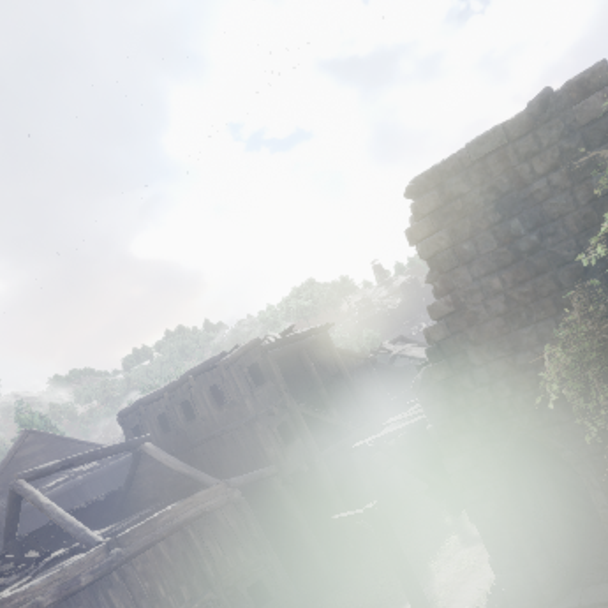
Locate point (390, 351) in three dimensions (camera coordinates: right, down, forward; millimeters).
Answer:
(5955, 3357, 37139)

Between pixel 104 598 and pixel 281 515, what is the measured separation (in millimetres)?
11062

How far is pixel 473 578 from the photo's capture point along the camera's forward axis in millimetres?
16802

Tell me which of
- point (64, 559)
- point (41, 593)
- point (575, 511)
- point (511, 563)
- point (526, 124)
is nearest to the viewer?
point (526, 124)

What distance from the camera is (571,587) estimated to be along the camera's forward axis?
1147 cm

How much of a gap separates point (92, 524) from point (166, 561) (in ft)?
30.2

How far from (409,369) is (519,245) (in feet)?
84.6

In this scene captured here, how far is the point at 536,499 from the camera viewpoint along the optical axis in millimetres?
11866

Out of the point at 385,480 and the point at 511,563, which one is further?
the point at 385,480

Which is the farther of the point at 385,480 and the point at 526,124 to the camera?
the point at 385,480

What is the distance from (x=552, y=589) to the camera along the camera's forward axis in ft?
37.0

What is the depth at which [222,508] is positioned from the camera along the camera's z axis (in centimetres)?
2009

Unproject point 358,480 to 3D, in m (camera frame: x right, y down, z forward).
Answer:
(3.00, 9.44, 28.84)

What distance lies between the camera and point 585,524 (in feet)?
46.8

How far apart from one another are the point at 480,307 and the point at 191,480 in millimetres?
14882

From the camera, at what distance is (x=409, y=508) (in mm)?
27397

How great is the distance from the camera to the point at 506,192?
35.3 ft

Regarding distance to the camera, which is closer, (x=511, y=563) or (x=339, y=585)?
(x=511, y=563)

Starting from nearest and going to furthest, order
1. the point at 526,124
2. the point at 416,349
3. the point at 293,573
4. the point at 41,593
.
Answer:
the point at 526,124 < the point at 41,593 < the point at 293,573 < the point at 416,349

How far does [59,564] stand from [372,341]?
4222 cm

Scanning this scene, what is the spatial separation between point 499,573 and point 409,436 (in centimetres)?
372

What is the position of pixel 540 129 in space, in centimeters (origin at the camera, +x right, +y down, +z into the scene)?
(438, -313, 1029)

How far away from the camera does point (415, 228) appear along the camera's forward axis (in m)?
11.8
